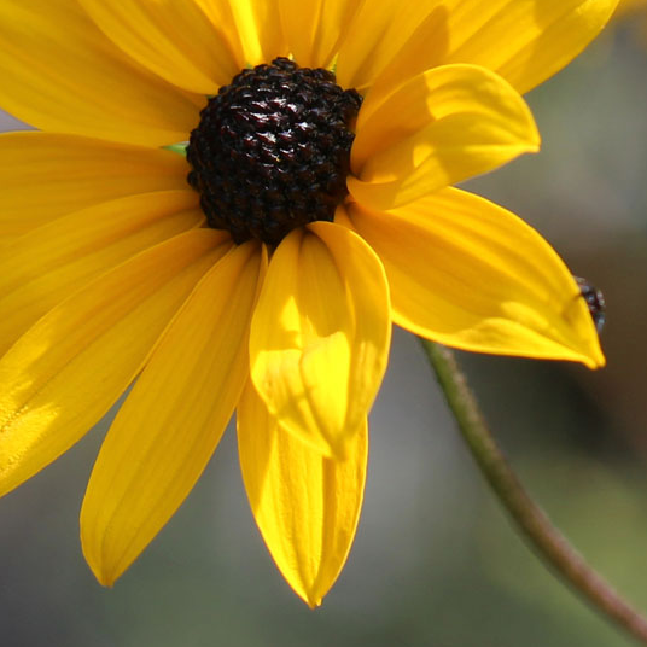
**Question:** Checking: how far is the flower disc florets at (x=274, y=150) from my camera right now?
**Answer:** Roughly 15.0 centimeters

**Question:** Need depth of the sunflower at (x=245, y=145) from the camera.
**Answer:** Roughly 15.0 centimeters

**Question:** Measure the flower disc florets at (x=274, y=150) to the curved petal at (x=172, y=417), straight line.
**Answer:** Roughly 2.4 centimeters

**Question:** Can you tell how far the curved petal at (x=172, y=417) is from the camera?
**Answer:** Roughly 14.2 centimeters

**Question:** Work out how far the spot at (x=342, y=110) is from the camera's viewpoint.
**Answer:** Roughly 15.3 centimeters

**Question:** Tell me the distance from the viewpoint to the spot at (x=522, y=75).
**Answer:** Roughly 13.5 centimeters

**Question:** Please report the distance between the lens and the spot at (x=87, y=194).
**Answer:** Roughly 15.6 centimeters

